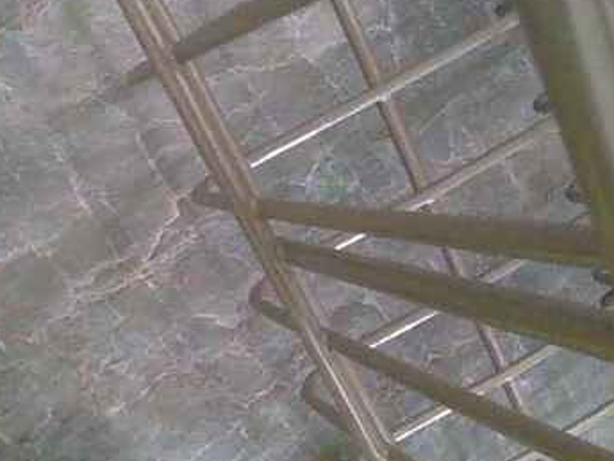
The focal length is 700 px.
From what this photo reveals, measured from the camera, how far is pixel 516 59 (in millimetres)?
245

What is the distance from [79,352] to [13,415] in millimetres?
24

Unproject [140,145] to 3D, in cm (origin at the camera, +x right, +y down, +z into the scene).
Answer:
(-4.6, -2.3, 19.3)

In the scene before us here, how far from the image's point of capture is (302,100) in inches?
8.38

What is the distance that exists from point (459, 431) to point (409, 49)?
0.13m

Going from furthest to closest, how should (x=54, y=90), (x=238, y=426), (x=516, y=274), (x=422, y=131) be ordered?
(x=516, y=274), (x=422, y=131), (x=238, y=426), (x=54, y=90)

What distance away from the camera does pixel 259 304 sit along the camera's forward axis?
0.20m

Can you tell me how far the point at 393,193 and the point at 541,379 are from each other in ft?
0.31

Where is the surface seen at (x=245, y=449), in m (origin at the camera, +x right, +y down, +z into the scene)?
(-0.019, 0.067, 0.212)

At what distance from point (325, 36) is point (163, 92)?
0.05 m

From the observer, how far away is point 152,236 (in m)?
0.20

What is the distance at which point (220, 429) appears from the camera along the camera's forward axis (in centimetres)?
20.8

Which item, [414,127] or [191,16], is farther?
[414,127]

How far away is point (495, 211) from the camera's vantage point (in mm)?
246

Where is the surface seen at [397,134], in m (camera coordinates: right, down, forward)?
(0.029, -0.030, 0.227)

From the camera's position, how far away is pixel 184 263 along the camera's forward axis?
7.89 inches

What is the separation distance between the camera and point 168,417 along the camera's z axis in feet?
0.66

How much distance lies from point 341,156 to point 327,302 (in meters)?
0.05

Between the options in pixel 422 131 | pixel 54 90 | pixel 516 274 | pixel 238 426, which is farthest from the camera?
pixel 516 274

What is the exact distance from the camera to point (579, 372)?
26.8cm

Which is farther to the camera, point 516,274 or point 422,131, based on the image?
point 516,274

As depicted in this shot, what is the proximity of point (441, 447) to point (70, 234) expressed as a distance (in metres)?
0.14

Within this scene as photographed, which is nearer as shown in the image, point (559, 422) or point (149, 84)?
point (149, 84)
